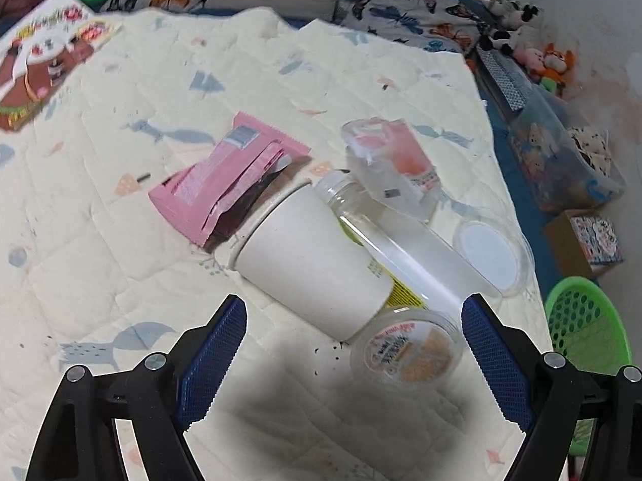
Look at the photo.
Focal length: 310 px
With zero at the image's left edge, would a horizontal ruler reading at the white paper cup exceed one at the pink packet seen at (188, 198)? -> yes
To put the white paper cup on the opposite side of the pink packet seen at (188, 198) in the camera's view, should it be moved left or right? -> left
Suppose a fan blew on the green basket seen at (586, 328) from the side that faces the centre of the picture. Which way would it get pushed, right or left? -> right
